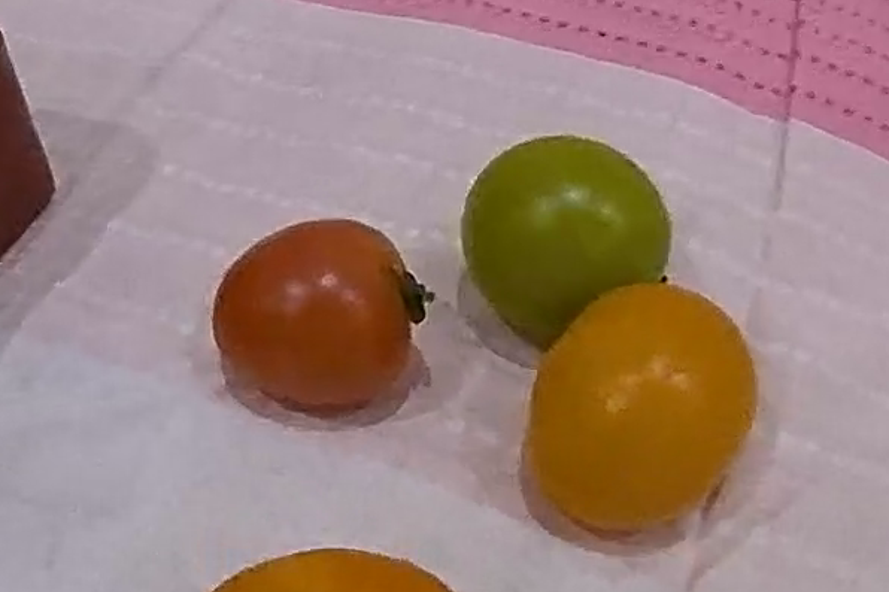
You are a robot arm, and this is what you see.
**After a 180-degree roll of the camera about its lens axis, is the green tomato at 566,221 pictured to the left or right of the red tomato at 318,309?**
left

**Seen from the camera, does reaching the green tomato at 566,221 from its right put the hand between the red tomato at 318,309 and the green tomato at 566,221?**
no

